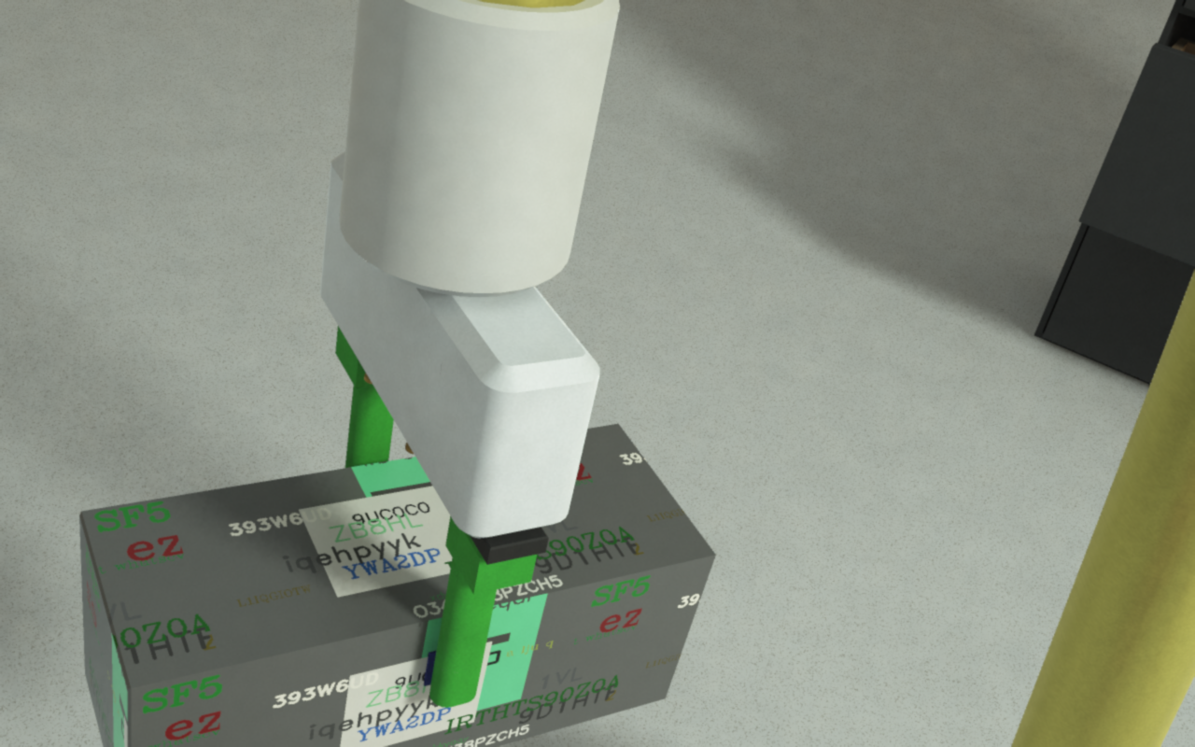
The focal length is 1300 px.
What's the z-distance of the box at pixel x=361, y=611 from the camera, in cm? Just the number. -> 38
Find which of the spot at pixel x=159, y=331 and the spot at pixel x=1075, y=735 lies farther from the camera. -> spot at pixel x=159, y=331
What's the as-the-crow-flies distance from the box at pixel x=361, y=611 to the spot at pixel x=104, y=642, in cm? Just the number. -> 7
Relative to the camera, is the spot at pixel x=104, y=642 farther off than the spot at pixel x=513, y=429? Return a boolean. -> true
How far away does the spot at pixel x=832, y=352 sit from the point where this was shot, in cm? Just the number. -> 122
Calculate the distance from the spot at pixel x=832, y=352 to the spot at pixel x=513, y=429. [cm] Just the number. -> 94
